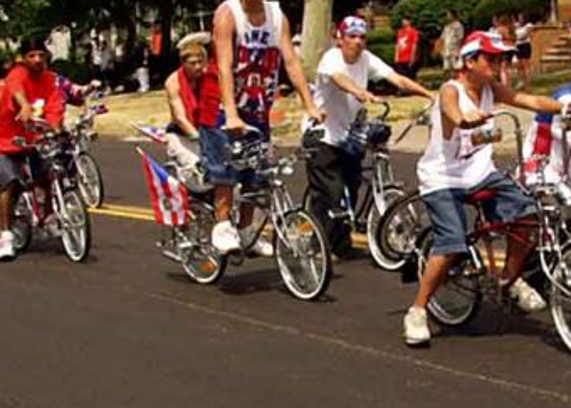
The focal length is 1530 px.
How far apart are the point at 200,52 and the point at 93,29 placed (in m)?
45.8

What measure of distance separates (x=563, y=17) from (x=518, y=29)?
1392 cm

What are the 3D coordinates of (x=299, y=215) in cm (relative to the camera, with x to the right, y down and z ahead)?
(10, 8, 1051)

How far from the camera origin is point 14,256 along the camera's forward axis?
13.4m

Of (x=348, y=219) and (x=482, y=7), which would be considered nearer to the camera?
(x=348, y=219)

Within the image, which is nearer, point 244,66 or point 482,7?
point 244,66

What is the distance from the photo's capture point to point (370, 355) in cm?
872

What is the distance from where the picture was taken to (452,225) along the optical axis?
8557 mm

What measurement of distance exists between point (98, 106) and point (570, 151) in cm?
536

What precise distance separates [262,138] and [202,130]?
465 millimetres

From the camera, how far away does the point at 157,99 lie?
43872 millimetres

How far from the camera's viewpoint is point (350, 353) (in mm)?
8788

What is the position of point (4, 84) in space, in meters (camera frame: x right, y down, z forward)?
(-2.33, -0.98, 13.01)

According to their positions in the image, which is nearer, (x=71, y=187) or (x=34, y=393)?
(x=34, y=393)

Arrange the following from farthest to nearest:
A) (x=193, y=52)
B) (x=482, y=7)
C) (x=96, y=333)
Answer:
(x=482, y=7), (x=193, y=52), (x=96, y=333)

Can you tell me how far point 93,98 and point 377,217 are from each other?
439 cm

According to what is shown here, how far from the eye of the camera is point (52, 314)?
10.5m

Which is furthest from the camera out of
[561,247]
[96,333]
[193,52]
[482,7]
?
[482,7]

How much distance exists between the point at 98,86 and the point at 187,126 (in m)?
2.47

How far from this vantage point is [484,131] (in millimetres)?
8335

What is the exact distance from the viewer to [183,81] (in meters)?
11.6

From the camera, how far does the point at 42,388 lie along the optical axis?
8338 mm

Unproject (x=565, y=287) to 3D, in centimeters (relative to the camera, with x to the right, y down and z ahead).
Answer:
(152, 45, 822)
